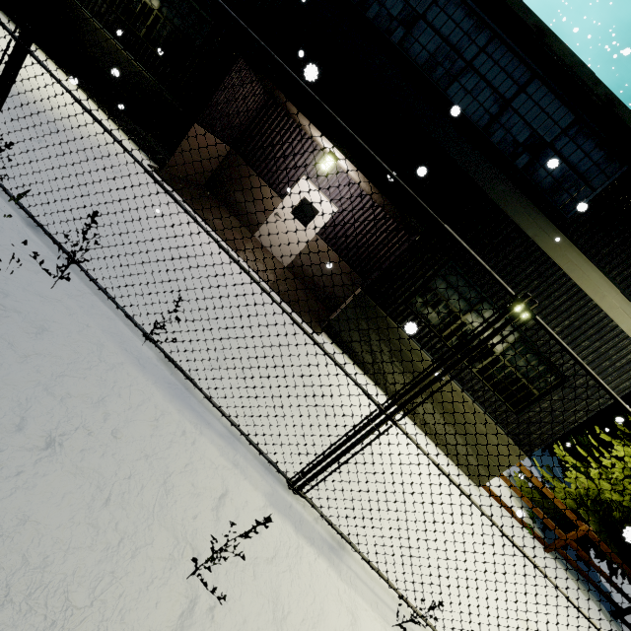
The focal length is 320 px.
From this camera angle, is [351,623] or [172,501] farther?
[351,623]

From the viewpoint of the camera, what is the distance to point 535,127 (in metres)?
6.79

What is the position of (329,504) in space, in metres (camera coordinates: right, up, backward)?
(0.17, -2.30, -3.85)

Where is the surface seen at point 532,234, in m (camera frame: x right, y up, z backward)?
(4.87, 1.82, -7.06)

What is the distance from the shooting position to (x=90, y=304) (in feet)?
11.1

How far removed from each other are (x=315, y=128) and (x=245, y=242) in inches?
139

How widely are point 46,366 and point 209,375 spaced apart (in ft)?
5.42

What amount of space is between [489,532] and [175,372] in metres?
7.49

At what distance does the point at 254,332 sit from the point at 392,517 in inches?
142

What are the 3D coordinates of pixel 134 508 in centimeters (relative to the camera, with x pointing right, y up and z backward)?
(-133, -141, -231)

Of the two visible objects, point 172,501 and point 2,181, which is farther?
point 2,181

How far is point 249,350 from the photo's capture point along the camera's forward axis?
509 cm

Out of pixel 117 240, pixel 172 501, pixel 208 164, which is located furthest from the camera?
pixel 208 164

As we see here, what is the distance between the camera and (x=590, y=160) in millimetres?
6715

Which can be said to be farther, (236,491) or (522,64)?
(522,64)

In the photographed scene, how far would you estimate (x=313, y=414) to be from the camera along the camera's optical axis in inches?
199

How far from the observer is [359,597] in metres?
3.16

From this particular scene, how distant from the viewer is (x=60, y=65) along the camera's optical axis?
843 centimetres

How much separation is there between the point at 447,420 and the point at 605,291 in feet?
15.2

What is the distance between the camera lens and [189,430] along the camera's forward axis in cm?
314

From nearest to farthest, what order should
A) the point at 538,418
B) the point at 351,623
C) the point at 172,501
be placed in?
the point at 172,501
the point at 351,623
the point at 538,418

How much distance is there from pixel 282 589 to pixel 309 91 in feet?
14.1

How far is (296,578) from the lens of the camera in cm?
283
